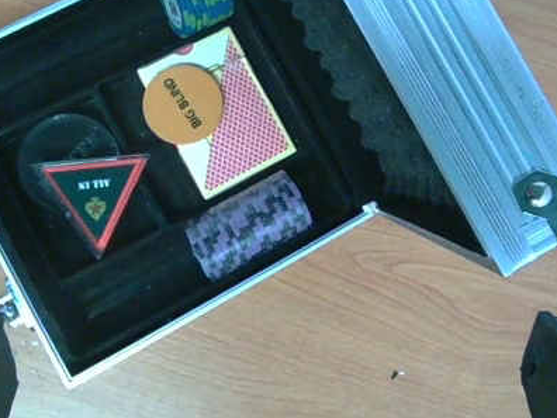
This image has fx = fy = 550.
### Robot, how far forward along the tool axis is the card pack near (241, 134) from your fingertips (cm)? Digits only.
24.0

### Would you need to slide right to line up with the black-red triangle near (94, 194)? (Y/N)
N

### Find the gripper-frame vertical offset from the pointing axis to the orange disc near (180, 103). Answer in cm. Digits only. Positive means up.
-5.0

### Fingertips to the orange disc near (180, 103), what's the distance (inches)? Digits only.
10.0

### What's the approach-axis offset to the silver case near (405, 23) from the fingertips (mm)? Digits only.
64

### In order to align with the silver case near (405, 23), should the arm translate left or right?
right

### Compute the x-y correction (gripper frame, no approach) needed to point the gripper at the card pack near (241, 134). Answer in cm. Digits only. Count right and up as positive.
-1.9, -6.8

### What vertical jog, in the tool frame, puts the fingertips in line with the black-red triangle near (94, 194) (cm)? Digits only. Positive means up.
-9.9

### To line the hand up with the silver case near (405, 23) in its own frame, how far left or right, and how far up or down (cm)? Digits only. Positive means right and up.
3.2, 4.1

